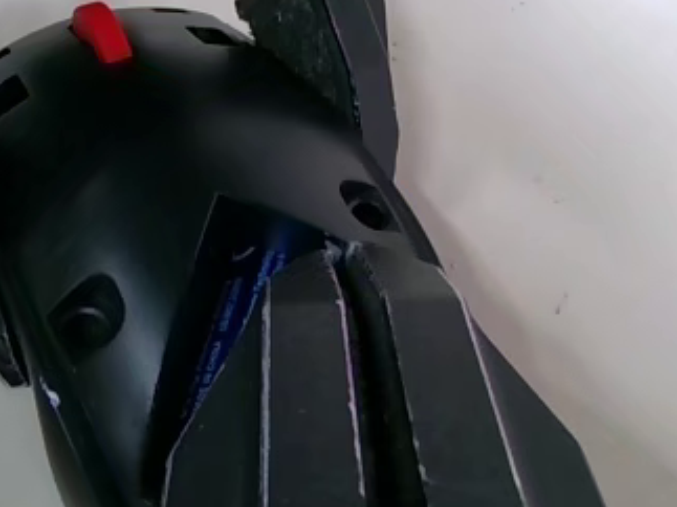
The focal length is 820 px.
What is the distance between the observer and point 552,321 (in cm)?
14.1

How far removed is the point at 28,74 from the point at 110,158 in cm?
2.7

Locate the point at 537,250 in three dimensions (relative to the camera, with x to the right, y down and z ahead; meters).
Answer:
(0.035, -0.001, 0.148)

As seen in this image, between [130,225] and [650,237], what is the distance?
0.309ft

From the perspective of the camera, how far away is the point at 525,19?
18.2 cm

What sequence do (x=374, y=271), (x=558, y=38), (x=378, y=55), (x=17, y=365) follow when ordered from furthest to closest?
(x=558, y=38), (x=378, y=55), (x=17, y=365), (x=374, y=271)

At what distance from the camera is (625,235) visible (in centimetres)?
15.3

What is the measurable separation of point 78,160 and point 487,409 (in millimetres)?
73

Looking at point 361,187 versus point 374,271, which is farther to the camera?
point 361,187

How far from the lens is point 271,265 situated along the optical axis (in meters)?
0.11

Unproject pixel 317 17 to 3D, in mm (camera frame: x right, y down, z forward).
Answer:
(-4, -40, 138)

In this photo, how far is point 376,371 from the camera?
7.3 cm

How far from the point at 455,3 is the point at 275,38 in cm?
5.4

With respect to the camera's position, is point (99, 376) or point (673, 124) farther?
point (673, 124)

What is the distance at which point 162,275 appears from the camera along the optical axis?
0.10 m

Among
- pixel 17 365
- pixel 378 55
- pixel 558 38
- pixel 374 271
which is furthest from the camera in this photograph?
pixel 558 38

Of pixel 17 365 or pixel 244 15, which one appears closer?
pixel 17 365

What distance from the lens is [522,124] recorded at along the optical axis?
0.539 ft

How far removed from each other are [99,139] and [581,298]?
84 millimetres

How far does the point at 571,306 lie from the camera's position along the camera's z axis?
143mm

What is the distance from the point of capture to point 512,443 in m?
0.07

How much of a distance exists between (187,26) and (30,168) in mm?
40

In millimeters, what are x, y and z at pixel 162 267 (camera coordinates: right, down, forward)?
(-23, 2, 105)
